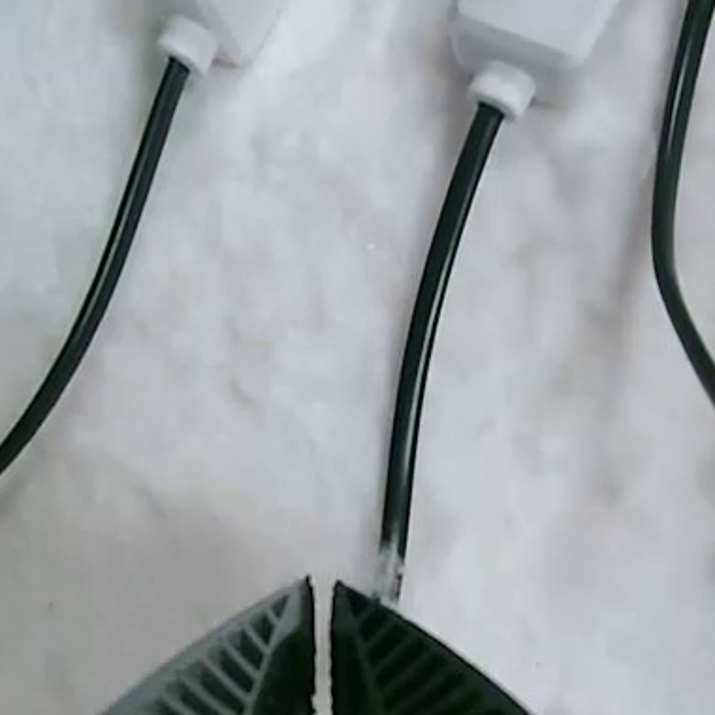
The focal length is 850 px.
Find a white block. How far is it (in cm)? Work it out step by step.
Location: (525, 38)
Endpoints: (452, 50), (591, 50)
Size in the image = 591 - 452 = 139 px
True size: about 2.4 cm
Distance from the camera = focal length * true size / size in the image = 850 * 2.4 / 139 = 14.7 cm
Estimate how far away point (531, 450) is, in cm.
15.2
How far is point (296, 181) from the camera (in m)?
0.161
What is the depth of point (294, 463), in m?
0.159
